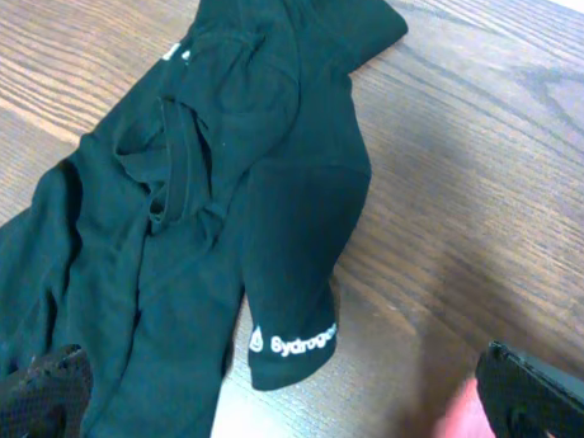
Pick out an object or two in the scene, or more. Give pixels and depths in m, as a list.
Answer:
- black garment [194,208]: 0.296 m

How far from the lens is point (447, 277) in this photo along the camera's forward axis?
309 mm

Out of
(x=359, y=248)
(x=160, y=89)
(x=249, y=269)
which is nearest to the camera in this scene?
(x=249, y=269)

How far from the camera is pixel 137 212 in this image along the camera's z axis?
12.08 inches

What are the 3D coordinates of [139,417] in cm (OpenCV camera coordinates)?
(-10.1, 13.1, 26.9)

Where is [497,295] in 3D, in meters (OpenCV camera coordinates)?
(0.151, 0.056, 0.304)

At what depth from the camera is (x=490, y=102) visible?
14.18 inches

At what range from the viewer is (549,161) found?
1.119ft

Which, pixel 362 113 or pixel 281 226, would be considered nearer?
pixel 281 226

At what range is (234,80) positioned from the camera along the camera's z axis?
35.0 centimetres

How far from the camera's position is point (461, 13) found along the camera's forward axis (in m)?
0.394

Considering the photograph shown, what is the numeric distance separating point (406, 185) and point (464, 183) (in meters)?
0.047

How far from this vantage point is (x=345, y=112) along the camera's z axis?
34.9 cm

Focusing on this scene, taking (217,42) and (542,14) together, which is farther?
(542,14)

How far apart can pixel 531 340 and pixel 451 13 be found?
301 mm

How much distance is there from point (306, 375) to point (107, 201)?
0.649 feet

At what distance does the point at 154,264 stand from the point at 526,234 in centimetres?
28.2

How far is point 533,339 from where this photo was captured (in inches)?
11.59
